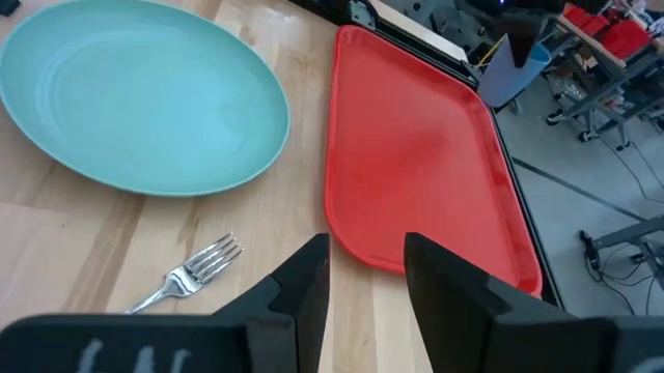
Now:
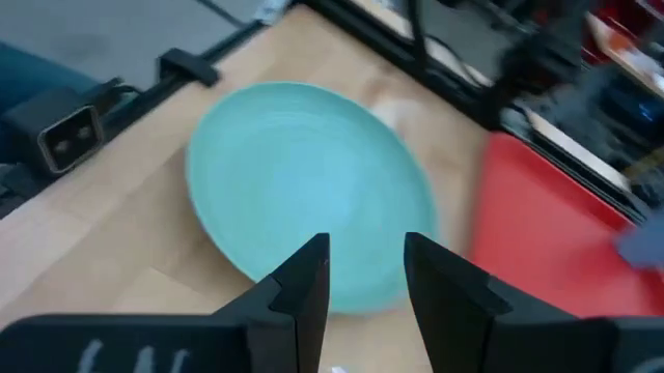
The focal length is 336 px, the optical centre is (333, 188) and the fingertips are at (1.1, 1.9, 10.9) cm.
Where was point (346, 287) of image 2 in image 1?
[216, 170]
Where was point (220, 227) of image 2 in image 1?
[68, 150]
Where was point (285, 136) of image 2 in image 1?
[122, 54]
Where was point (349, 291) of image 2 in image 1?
[220, 172]
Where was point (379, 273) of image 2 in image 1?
[243, 151]
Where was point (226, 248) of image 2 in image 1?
[79, 168]
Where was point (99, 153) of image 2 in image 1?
out of view
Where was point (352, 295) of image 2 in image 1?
[224, 175]
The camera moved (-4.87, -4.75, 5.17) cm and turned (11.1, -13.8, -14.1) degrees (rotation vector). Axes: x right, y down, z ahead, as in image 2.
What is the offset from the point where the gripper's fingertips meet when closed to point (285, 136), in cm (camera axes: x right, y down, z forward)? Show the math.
Match in image 1: (122, 54)
Lens distortion: small
With the camera's turn undone = (122, 54) rotated by (-11.1, 13.8, 14.1) degrees = (255, 103)
Shift in y = 103 - 136 = -33 px
Pixels from centre = 103 - 188 = -85 px
Depth = (focal length * move down - pixels from centre * move ahead) / shift = (336 * (-4.75) - (-85) * 5.17) / (-33) = (-1596 - (-439.45)) / (-33) = -1156.55 / (-33) = 35.0 cm
Right of the camera = (x - centre x) * depth / focal length = (285 - 333) * 35.0 / 336 = -5.0 cm
Down from the camera = (y - centre y) * depth / focal length = (136 - 188) * 35.0 / 336 = -5.4 cm
From the fingertips = (right, down, depth) - fingertips = (-5.0, -5.4, 35.0) - (1.1, 1.9, 10.9) = (-6.1, -7.3, 24.1) cm
Would closing now pinch that exact spot? no
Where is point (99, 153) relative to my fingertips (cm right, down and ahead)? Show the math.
Match in image 1: out of view, so can't triangulate
Depth by eye: about 26.2 cm
Right of the camera: about -18.5 cm
Down from the camera: about -2.8 cm
From the fingertips = (right, down, depth) - fingertips = (-18.5, -2.8, 26.2) - (1.1, 1.9, 10.9) = (-19.6, -4.7, 15.3) cm
Would closing now pinch that exact spot? no
